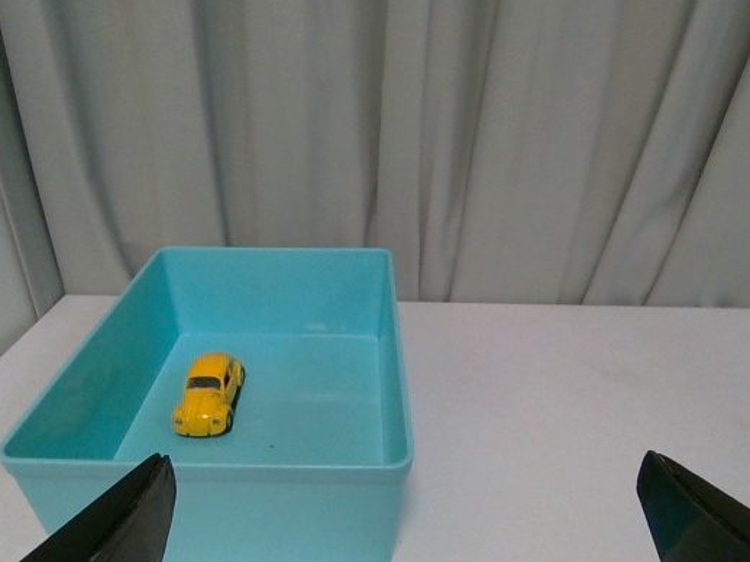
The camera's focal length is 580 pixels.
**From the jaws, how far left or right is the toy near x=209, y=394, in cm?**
Approximately 12.0 centimeters to the left.

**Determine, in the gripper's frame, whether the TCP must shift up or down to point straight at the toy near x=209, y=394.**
Move the gripper down.

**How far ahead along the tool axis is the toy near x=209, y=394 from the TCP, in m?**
I'd say 0.309 meters.

